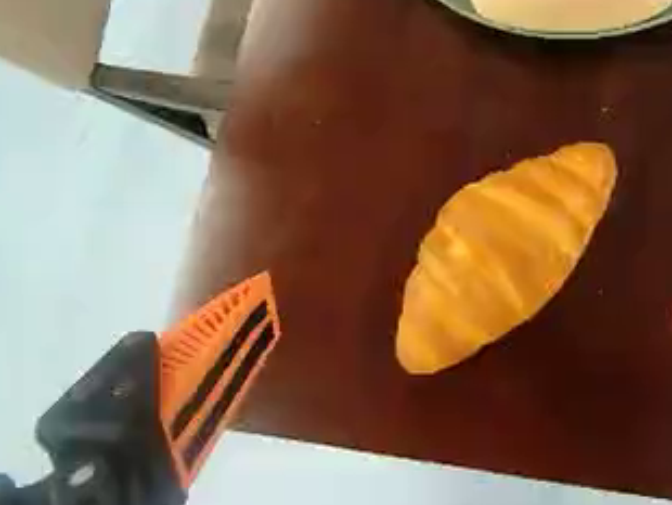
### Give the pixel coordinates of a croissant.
510,256

